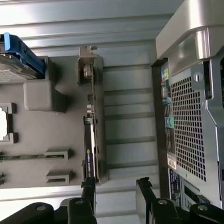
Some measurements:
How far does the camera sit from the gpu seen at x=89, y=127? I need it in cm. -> Looks like 28.0 centimeters.
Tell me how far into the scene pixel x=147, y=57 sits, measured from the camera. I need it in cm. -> I'd say 36.7 centimeters.
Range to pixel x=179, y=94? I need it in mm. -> 281 millimeters.
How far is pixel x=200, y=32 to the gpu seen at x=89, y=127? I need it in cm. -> Around 16.0 centimeters, point to point.
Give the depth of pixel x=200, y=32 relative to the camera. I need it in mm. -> Estimated at 208 millimeters.
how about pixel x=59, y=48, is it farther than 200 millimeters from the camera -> yes
